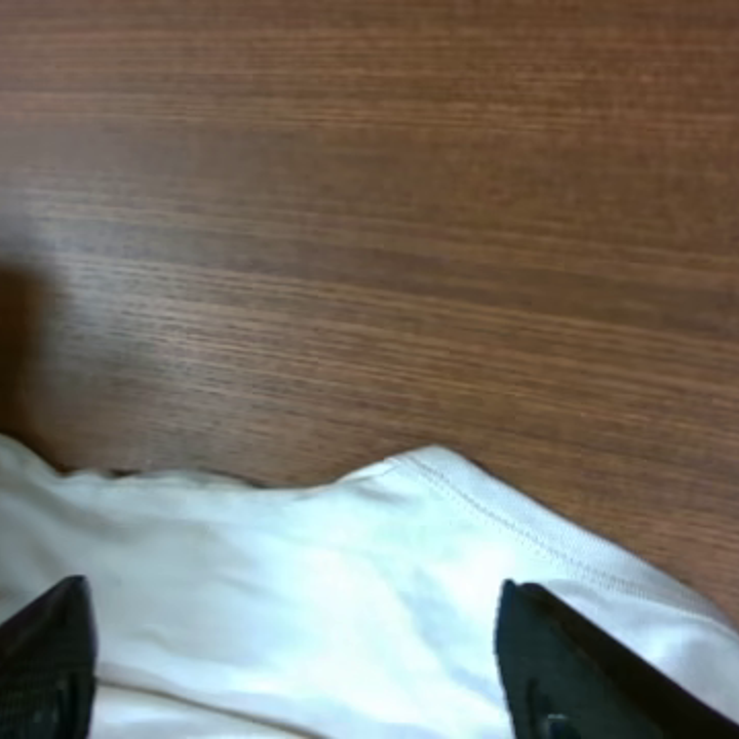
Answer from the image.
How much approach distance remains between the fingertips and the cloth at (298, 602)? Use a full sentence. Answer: The forward offset of the cloth at (298, 602) from the gripper's fingertips along the gripper's axis is 8.8 centimetres.
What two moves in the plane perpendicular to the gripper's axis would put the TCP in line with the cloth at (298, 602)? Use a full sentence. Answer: It's 0.5 centimetres left and 8.3 centimetres down in the gripper's frame.
